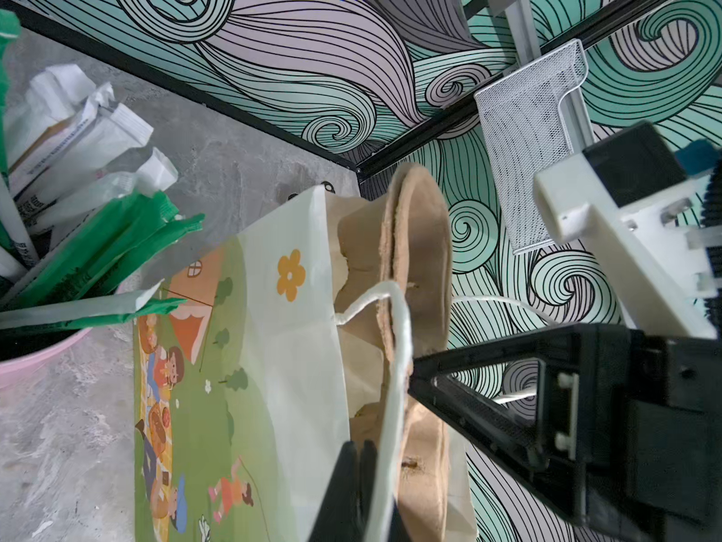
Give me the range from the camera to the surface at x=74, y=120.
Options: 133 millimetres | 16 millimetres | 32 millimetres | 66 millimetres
133 millimetres
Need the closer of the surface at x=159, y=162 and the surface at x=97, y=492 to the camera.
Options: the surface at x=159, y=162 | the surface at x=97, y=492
the surface at x=159, y=162
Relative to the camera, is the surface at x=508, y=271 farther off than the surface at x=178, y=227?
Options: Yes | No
Yes
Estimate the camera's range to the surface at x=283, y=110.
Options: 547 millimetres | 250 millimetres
547 millimetres
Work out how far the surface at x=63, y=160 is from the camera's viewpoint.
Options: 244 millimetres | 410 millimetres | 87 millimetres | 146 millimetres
146 millimetres
